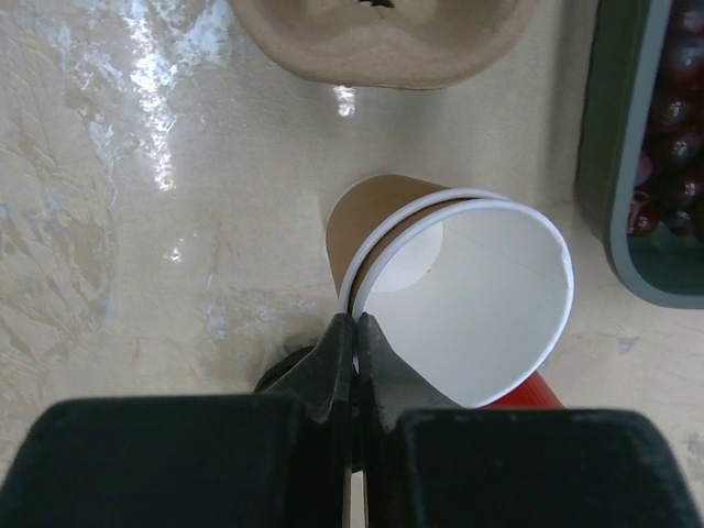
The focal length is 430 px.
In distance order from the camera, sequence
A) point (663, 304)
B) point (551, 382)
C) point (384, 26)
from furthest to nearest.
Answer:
point (551, 382), point (663, 304), point (384, 26)

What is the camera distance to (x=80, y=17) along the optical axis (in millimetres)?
195

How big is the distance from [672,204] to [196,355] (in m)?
0.287

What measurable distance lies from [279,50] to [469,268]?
4.91 inches

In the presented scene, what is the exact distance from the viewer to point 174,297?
261 mm

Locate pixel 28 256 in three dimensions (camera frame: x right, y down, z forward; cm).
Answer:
(-18.7, -0.8, 24.0)

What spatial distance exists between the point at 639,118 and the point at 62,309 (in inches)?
12.55

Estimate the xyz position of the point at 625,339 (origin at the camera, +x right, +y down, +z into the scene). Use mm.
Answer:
(198, 51, 321)

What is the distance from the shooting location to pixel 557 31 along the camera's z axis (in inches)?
8.77

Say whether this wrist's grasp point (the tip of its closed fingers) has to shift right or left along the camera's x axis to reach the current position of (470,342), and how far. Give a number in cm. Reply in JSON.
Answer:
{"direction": "right", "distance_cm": 5.0}

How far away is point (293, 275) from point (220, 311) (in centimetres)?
5.2

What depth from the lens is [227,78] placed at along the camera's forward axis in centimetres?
21.4

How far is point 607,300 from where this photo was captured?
0.303 meters

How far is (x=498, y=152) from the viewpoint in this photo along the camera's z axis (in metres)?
0.247

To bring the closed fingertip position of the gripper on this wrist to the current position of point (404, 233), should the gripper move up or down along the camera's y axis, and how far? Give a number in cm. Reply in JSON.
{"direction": "up", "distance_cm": 2.9}

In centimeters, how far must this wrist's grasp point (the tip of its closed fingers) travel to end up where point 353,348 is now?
3.5

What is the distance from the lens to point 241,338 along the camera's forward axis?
279mm

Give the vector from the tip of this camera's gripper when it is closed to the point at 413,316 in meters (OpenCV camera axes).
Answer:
(0.027, 0.005, 0.065)

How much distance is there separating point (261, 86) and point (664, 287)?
0.236 meters

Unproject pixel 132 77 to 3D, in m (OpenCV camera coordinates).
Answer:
(-0.111, -0.094, 0.208)

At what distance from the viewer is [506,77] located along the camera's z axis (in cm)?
23.0

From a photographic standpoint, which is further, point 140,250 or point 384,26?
point 140,250

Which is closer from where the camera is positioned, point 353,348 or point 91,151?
point 353,348

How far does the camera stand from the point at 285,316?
0.906ft

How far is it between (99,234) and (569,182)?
0.275 meters

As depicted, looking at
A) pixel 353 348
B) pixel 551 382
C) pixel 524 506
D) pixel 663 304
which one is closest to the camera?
pixel 524 506
